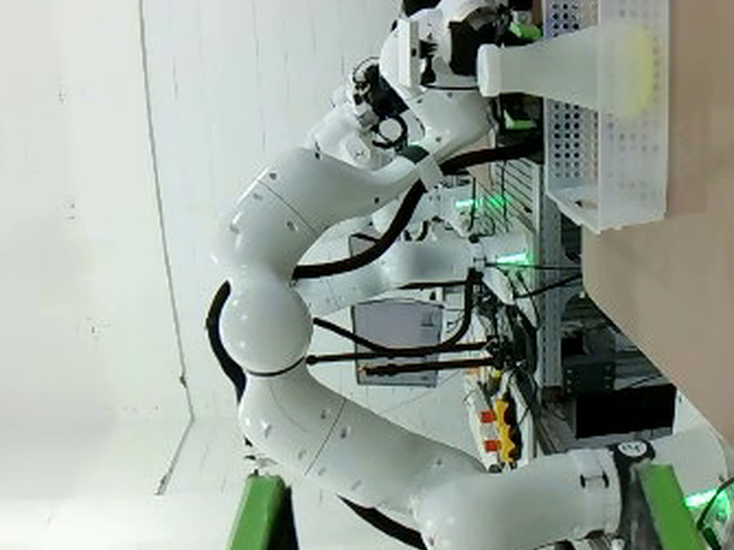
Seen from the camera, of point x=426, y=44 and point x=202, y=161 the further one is point x=202, y=161.
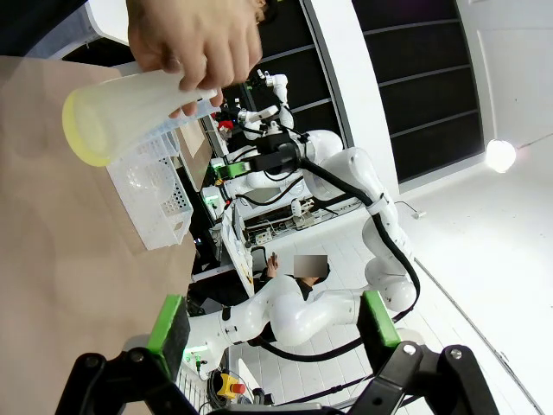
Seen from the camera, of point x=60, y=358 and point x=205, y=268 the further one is point x=205, y=268.
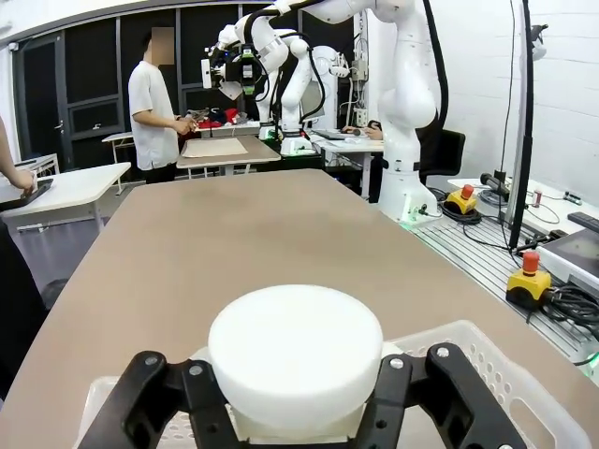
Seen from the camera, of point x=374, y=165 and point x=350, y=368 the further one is point x=374, y=165.
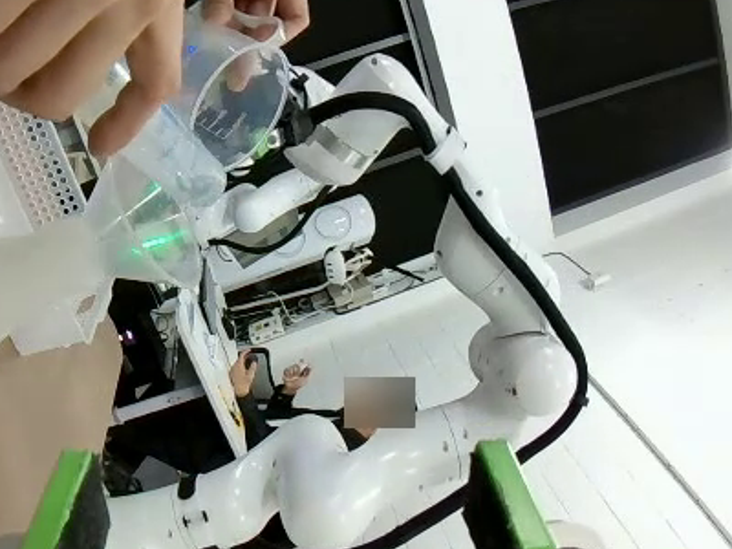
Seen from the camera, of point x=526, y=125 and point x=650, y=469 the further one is point x=526, y=125.
